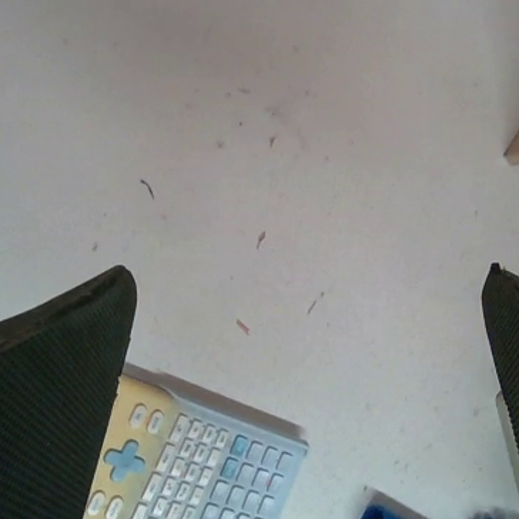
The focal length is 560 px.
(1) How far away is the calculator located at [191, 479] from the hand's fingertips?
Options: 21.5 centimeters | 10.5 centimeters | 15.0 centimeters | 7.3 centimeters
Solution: 21.5 centimeters
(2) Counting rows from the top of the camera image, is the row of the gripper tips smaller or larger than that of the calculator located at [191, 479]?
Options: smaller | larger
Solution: smaller
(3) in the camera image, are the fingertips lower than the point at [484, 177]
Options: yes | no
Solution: yes
